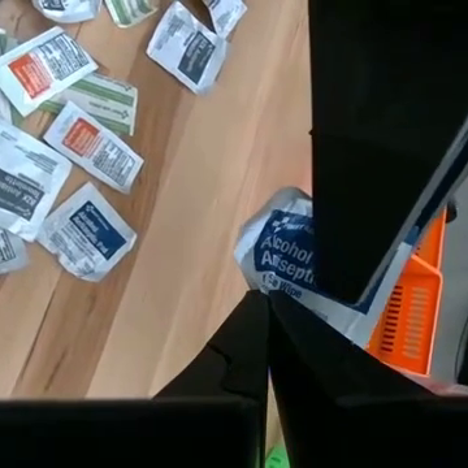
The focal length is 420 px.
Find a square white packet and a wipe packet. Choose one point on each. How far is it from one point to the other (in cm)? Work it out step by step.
Square white packet: pixel (13, 170), depth ≈ 24.0 cm
Wipe packet: pixel (86, 235), depth ≈ 26.8 cm
Offset across the image ≈ 5.0 cm
Depth offset = 26.8 - 24.0 = 2.8 cm
Distance = sqrt(offset across the image^2 + depth offset^2) = sqrt(5.0^2 + 2.8^2) = 5.7 cm
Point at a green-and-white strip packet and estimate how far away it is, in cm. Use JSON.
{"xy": [103, 96], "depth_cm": 27.9}
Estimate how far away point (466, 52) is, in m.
0.078
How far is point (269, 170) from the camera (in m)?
0.378
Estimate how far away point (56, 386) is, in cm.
25.4
